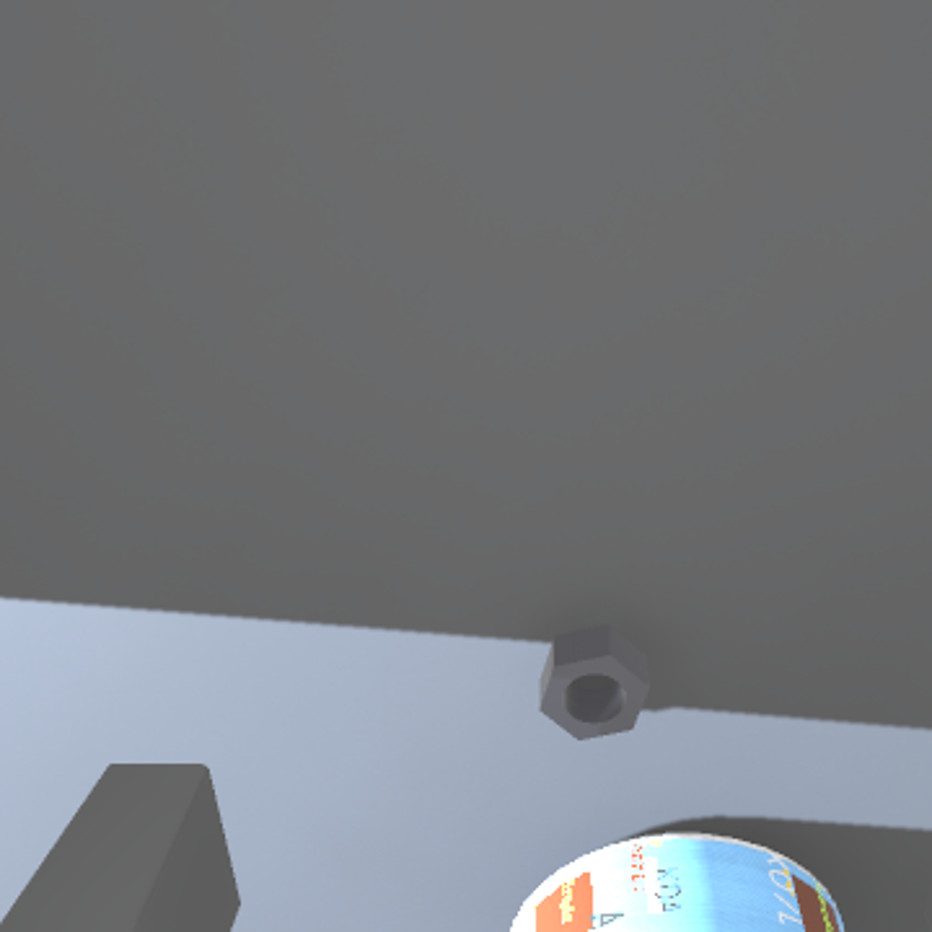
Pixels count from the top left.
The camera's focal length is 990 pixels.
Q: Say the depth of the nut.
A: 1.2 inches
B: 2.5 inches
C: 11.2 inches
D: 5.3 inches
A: D
